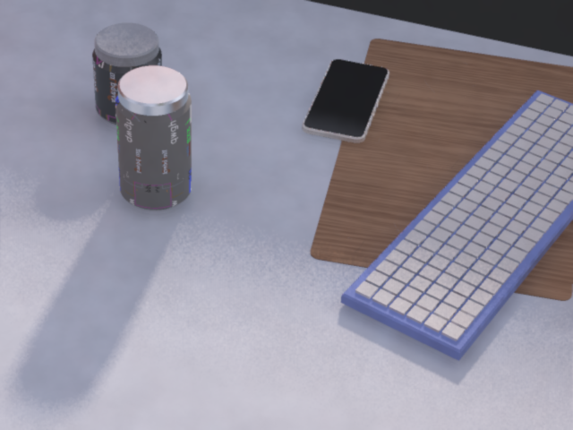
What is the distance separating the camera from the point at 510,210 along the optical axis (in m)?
1.359

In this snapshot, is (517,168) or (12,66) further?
(12,66)

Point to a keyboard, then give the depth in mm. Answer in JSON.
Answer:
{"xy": [477, 234], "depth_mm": 1332}

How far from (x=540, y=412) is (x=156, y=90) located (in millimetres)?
482

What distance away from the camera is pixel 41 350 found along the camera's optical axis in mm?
1203

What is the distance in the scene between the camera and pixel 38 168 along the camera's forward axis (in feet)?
4.614

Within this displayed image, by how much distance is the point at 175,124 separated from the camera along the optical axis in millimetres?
1293

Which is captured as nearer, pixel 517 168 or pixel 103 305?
pixel 103 305

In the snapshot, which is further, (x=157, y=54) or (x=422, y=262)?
(x=157, y=54)

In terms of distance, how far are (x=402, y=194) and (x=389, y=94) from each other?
0.612ft

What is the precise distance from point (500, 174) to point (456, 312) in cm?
22.2

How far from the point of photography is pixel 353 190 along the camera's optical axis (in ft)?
4.593

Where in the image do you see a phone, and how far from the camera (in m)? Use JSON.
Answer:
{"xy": [346, 101], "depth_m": 1.511}

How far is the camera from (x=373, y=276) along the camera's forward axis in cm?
127.3

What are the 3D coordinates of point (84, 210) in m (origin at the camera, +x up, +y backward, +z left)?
(0.005, -1.358, 0.210)

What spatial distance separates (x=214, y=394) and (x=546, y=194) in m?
0.440

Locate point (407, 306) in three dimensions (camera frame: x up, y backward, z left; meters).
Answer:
(-0.087, -1.242, -0.116)

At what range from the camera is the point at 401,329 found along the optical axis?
1234mm

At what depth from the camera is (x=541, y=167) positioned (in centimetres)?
141.8
